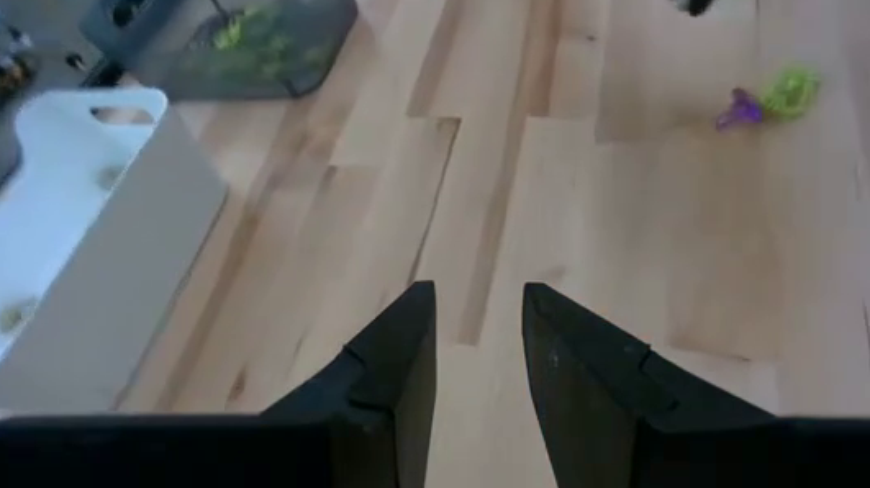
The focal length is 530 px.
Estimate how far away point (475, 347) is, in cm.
26.7
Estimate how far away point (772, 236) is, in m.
0.257
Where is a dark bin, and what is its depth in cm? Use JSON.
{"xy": [222, 20], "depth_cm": 51.5}
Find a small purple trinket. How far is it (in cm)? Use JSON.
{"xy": [746, 108], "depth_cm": 29.8}
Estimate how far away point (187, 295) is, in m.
0.337
